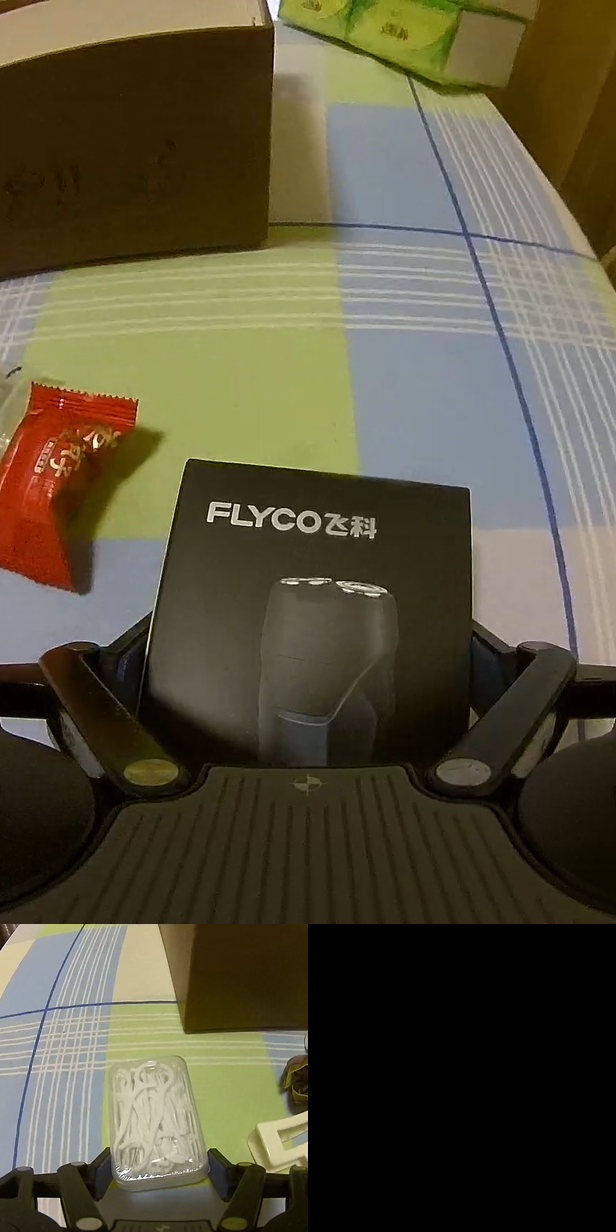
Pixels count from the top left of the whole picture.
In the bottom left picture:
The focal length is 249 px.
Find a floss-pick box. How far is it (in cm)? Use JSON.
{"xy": [156, 1120], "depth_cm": 14.3}
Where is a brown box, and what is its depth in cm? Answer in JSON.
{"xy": [281, 976], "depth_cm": 16.0}
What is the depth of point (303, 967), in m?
0.150
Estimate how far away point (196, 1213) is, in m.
0.155
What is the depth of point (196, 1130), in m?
0.140
